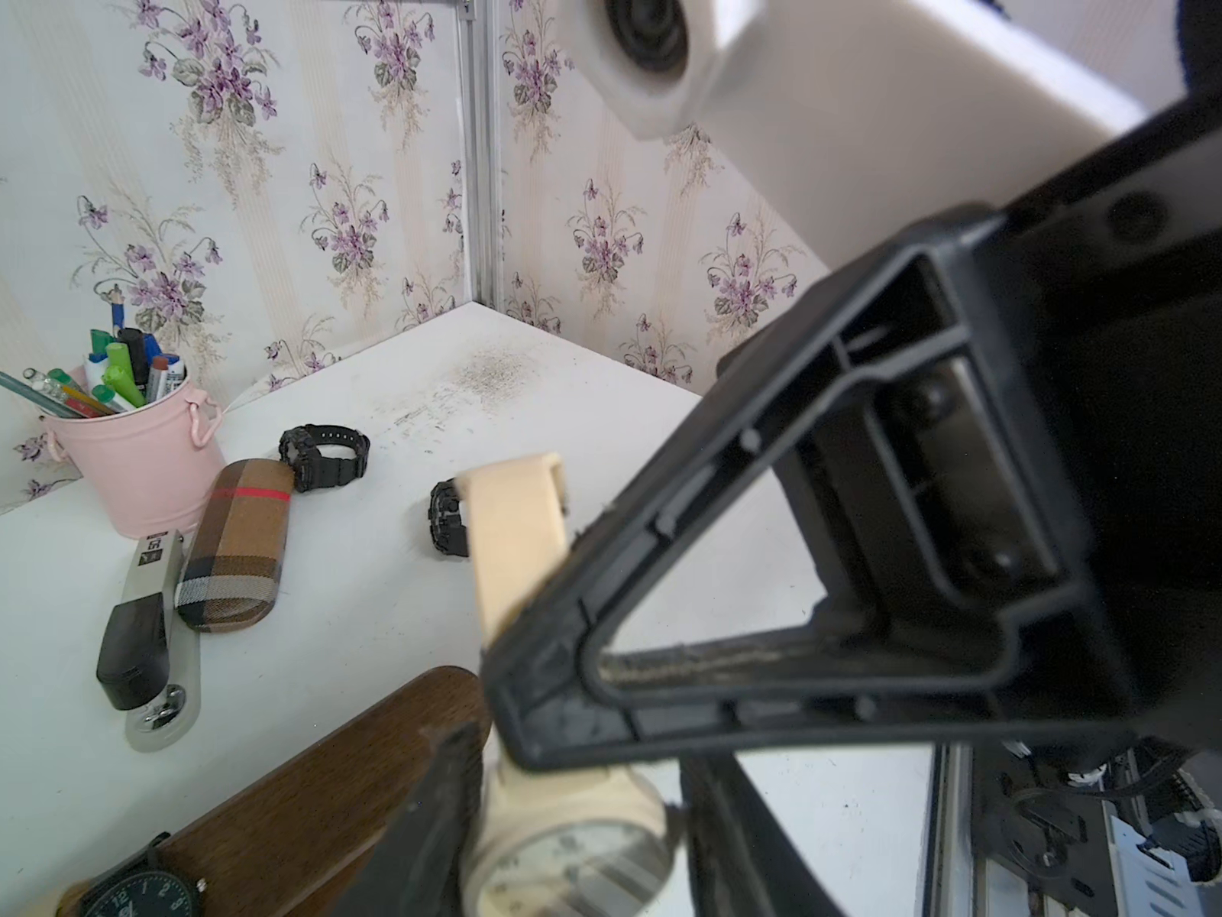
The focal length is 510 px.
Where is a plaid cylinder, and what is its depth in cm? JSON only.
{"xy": [230, 578], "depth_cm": 36.9}
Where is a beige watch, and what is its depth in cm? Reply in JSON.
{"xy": [571, 845], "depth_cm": 7.3}
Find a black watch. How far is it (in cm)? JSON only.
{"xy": [316, 469], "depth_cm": 46.2}
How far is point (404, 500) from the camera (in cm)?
48.9
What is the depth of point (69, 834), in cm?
28.0
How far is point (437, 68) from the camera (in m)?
0.674
